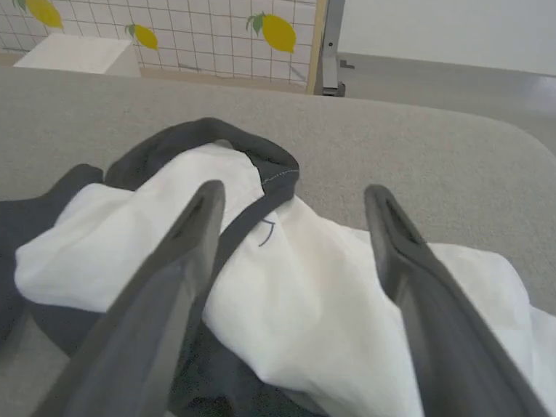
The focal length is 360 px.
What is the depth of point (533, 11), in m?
0.90
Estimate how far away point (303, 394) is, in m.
0.18
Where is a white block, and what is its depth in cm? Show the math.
Position in the image: (65, 53)
Endpoints: (32, 49), (137, 59)
Apparent span = sqrt((137 - 32)^2 + (59 - 49)^2) = 105 px
Actual span: about 24.6 cm
Depth = focal length * actual span / apparent span = 360 * 24.6 / 105 = 84.3 cm
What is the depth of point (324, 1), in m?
0.77
